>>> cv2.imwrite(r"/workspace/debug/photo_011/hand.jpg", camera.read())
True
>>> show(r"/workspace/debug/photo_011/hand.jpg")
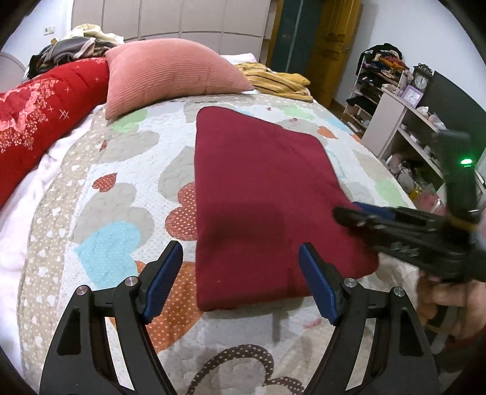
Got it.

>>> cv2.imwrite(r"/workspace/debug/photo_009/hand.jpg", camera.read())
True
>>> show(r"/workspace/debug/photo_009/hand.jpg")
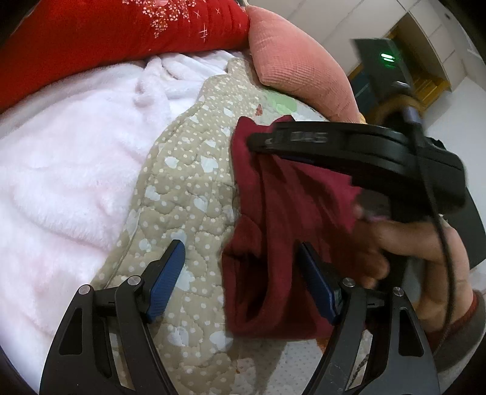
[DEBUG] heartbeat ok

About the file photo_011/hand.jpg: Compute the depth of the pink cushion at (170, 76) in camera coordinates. Approximately 35.1 cm.
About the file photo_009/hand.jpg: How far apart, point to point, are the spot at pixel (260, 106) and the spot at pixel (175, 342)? Roughly 30.8 cm in a straight line.
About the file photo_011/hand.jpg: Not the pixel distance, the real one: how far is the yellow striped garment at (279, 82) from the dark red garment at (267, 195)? ~54.3 cm
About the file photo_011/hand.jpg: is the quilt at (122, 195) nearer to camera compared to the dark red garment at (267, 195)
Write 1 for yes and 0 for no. 0
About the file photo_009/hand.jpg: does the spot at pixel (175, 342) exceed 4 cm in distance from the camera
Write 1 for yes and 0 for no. 1
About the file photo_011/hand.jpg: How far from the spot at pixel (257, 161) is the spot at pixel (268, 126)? Just about 8.7 cm.
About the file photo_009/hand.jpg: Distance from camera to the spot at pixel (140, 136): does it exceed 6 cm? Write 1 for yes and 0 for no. 1
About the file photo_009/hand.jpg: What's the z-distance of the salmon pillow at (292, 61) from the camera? The salmon pillow at (292, 61) sits about 28.9 cm away.
